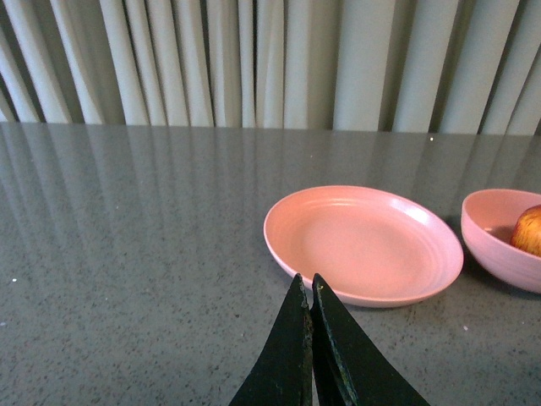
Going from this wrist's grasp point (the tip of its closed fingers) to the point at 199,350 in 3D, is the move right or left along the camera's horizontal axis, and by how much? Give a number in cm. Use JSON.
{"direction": "left", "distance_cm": 6.1}

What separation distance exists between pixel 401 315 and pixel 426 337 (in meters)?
0.025

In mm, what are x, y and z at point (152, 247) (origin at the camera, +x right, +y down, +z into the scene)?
(-124, 42, 354)

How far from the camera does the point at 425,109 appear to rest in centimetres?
68.7

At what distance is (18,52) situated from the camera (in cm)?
65.9

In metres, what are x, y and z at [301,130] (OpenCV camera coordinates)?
(0.065, -0.162, 0.707)

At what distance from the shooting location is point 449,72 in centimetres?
66.6

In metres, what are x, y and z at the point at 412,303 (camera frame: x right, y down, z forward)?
(0.125, 0.083, 0.293)

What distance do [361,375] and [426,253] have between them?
0.313 m

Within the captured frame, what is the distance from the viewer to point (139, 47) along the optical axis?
63.1 cm

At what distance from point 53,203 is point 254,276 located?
29.1cm

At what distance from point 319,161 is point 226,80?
0.260 meters

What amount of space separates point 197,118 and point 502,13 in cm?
58.8

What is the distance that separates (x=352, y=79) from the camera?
0.664 metres

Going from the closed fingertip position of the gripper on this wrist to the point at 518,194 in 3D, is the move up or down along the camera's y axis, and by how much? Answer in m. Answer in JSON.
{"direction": "up", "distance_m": 0.035}

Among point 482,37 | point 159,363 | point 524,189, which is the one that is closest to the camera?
point 159,363

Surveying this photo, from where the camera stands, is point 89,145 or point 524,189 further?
point 89,145

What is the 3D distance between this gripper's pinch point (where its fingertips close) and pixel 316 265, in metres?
0.234

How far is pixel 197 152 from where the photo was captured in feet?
1.933

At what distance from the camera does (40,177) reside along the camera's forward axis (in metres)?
0.491

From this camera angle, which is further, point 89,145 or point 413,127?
point 413,127

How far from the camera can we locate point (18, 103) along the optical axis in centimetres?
69.4

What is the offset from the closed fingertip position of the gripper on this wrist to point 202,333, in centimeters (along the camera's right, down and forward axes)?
(-6.1, 7.6, 15.9)

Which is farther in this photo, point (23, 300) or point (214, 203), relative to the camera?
point (214, 203)

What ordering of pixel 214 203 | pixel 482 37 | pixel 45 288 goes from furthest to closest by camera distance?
pixel 482 37, pixel 214 203, pixel 45 288

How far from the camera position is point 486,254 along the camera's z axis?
0.294 m

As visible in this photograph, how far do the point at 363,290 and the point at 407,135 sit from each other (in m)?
0.495
